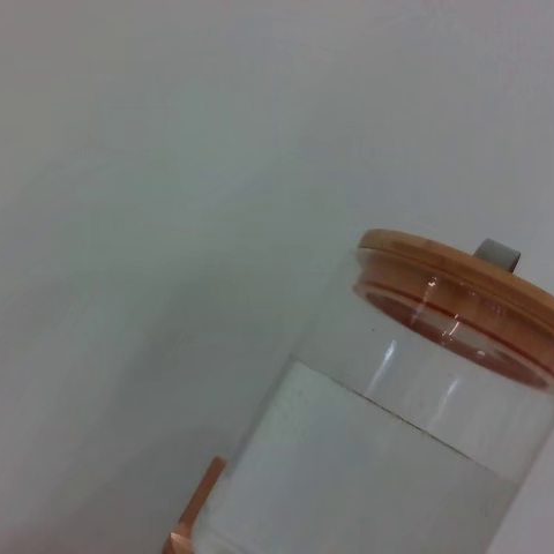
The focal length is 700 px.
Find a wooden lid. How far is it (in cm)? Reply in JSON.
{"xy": [464, 302], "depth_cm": 34.6}
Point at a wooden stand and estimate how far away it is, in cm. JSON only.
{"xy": [181, 533], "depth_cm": 40.8}
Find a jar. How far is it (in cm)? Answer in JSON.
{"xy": [404, 421], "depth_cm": 35.5}
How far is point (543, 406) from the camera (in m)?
0.36
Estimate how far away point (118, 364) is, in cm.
50.2
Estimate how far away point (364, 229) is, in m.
0.53
